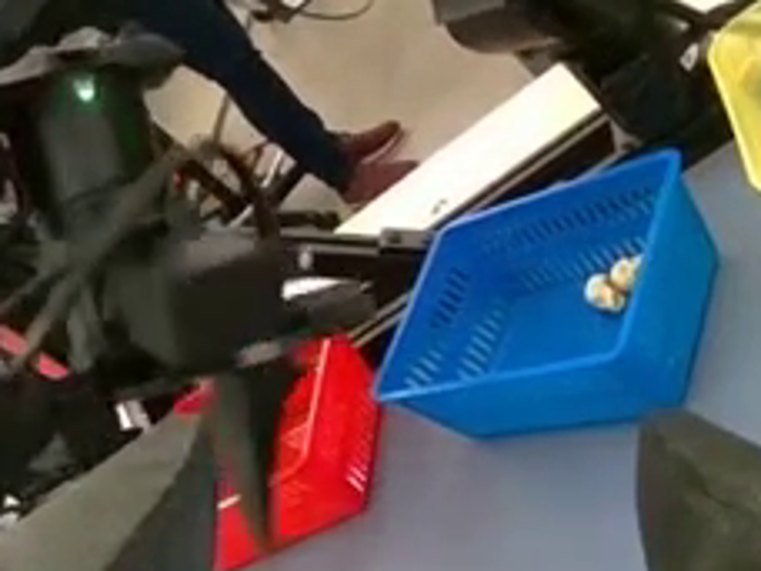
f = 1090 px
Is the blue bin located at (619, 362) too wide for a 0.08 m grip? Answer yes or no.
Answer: yes
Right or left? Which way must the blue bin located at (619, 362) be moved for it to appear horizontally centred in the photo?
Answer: left
